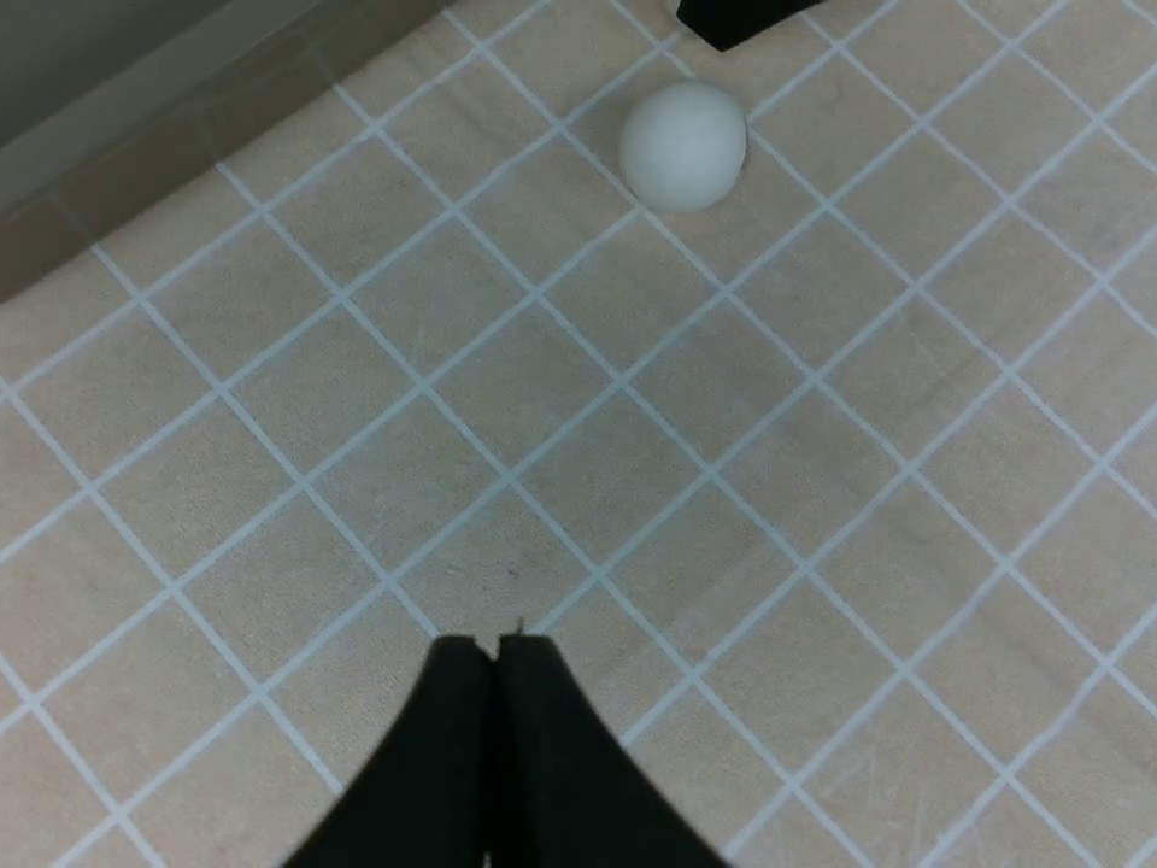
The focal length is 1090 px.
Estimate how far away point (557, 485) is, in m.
0.329
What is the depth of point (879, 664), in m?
0.318
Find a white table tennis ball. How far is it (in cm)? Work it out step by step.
Position in the image: (686, 124)
Edge pixels: (682, 81), (682, 211)
Span in pixels = 211 − 81 = 130 px
Actual span ≈ 3.9 cm
Depth = focal length × actual span / span in pixels = 1090 × 3.9 / 130 = 32.7 cm
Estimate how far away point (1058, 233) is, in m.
0.365
